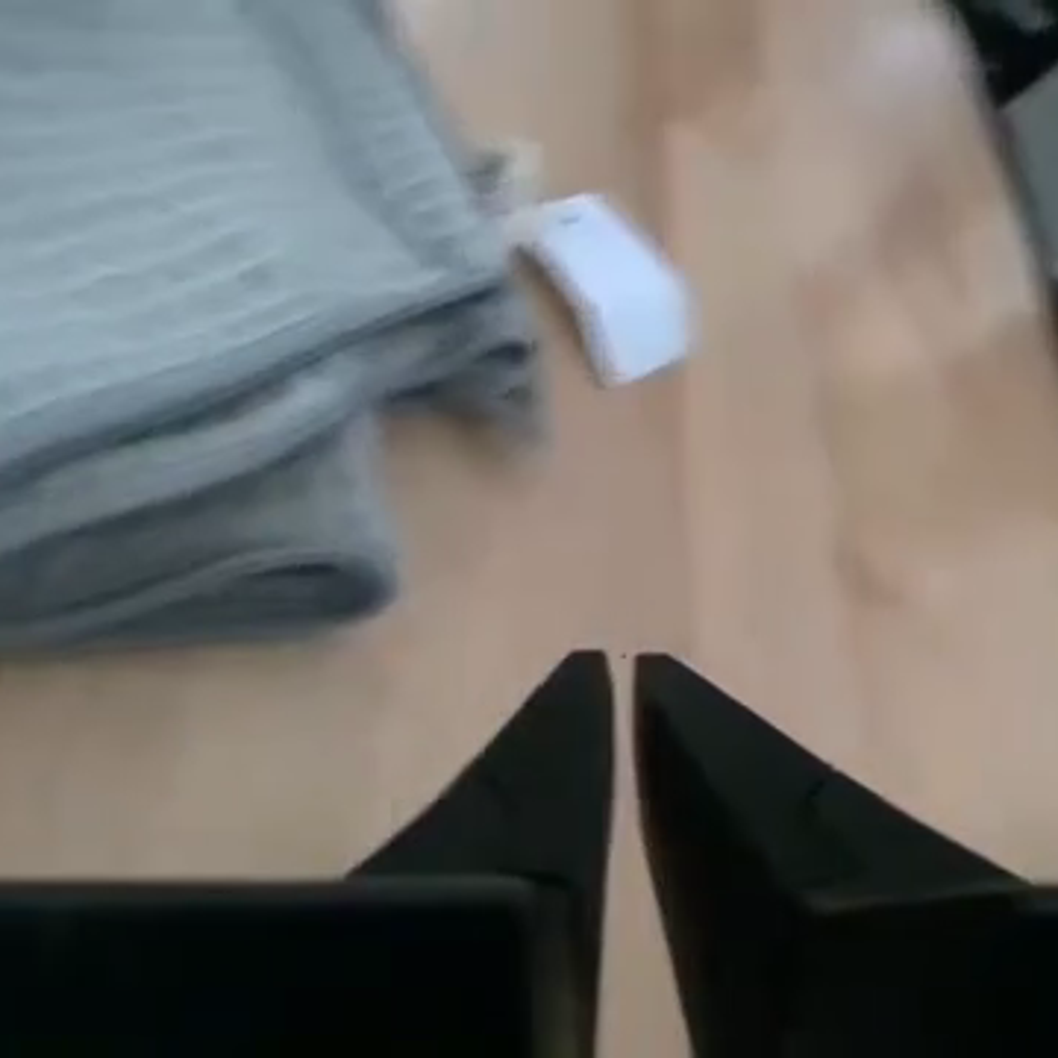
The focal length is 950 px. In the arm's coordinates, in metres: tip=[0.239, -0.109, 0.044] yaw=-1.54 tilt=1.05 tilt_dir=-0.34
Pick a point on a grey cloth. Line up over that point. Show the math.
Grey cloth: pixel (92, 233)
Where the gripper would land: (426, 818)
Error right in the picture ~ -0.069 m
Error up in the picture ~ 0.061 m
Picture right, in the arm's axes = (cos(yaw), sin(yaw)) = (cos(-1.54), sin(-1.54)) = (0.031, -1.000)
Picture up, in the arm's axes = (-sin(yaw), cos(yaw)) = (1.000, 0.031)
Move = error right * picture right + error up * picture up = -0.069 * (0.031, -1.000) + 0.061 * (1.000, 0.031) = (0.059, 0.071) m
Target = tip + move = (0.239, -0.109) + (0.059, 0.071) = (0.298, -0.038) m
Length of the move = sqrt(0.059**2 + 0.071**2) = 0.092 m
Lined up already (within 0.02 m)? 0.092 >= 0.02, so no
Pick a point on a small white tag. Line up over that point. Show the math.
Small white tag: pixel (621, 283)
Where the gripper would land: (426, 818)
Error right in the picture ~ 0.035 m
Error up in the picture ~ 0.129 m
Picture right, in the arm's axes = (cos(yaw), sin(yaw)) = (cos(-1.54), sin(-1.54)) = (0.031, -1.000)
Picture up, in the arm's axes = (-sin(yaw), cos(yaw)) = (1.000, 0.031)
Move = error right * picture right + error up * picture up = 0.035 * (0.031, -1.000) + 0.129 * (1.000, 0.031) = (0.130, -0.031) m
Target = tip + move = (0.239, -0.109) + (0.130, -0.031) = (0.369, -0.140) m
Length of the move = sqrt(0.130**2 + (-0.031)**2) = 0.134 m
Lined up already (within 0.02 m)? 0.134 >= 0.02, so no
